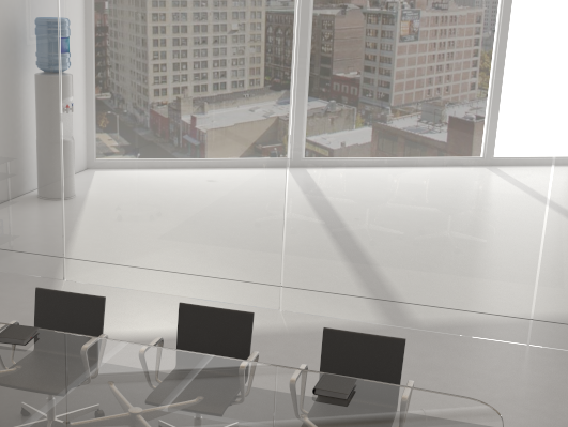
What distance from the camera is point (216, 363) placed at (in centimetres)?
451

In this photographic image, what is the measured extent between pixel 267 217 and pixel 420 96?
4.79 ft

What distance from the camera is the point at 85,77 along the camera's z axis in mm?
7407

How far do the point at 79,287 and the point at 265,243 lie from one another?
1631mm

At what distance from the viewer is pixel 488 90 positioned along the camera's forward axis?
665cm

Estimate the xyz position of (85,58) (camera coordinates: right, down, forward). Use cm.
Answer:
(-154, -120, 737)

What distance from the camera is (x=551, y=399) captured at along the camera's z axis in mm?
6053

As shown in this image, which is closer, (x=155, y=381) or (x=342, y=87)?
(x=155, y=381)

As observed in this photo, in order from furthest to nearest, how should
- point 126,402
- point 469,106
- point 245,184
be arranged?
point 245,184 → point 469,106 → point 126,402

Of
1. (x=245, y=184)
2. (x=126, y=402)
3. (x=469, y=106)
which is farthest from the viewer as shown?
(x=245, y=184)

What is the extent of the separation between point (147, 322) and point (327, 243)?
58.4 inches

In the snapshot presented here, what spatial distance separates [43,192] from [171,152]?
1.20 meters

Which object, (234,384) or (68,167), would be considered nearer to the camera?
(234,384)

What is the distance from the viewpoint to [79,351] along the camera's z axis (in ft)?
15.0

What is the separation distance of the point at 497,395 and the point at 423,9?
2.65m

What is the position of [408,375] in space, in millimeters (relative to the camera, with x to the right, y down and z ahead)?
(827, 1078, 6313)

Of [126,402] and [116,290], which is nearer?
[126,402]

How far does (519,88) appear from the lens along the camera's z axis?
6.60 m

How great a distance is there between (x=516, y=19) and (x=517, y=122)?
0.68m

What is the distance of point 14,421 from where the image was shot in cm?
381

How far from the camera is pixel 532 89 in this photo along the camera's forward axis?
658cm

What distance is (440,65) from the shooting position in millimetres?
6698

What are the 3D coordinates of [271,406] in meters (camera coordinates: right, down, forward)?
(-0.06, 0.84, 4.08)
